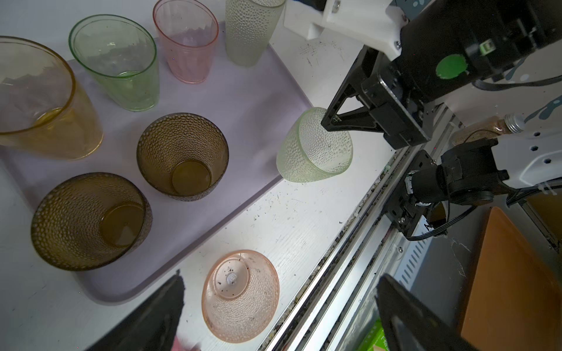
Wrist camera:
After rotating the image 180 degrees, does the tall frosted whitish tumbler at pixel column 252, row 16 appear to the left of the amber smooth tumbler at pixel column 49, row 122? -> Yes
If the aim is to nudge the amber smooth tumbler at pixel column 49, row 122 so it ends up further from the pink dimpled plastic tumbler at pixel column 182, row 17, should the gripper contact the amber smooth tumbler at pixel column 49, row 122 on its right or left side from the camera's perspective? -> Right
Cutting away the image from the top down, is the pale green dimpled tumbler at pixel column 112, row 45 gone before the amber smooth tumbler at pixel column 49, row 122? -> Yes
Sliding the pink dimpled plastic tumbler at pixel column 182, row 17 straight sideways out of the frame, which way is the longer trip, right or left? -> Right
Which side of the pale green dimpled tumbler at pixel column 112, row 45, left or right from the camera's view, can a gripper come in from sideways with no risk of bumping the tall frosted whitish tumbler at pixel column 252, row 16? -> Left
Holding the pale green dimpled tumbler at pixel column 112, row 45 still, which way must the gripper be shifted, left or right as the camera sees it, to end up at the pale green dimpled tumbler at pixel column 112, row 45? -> Left
